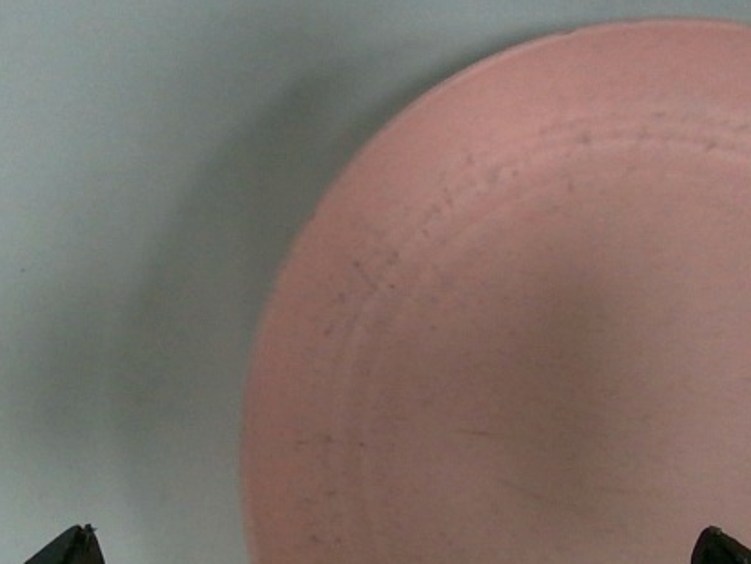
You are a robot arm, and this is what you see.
How big is the sideways gap from the hand to the pink plate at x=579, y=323, and which way? Round it. Use a full sentence.
Seen from the wrist camera, the pink plate is offset from the fingertips by 7cm right.
Robot self-check: advance 20cm in gripper direction; still short of the pink plate?
No.
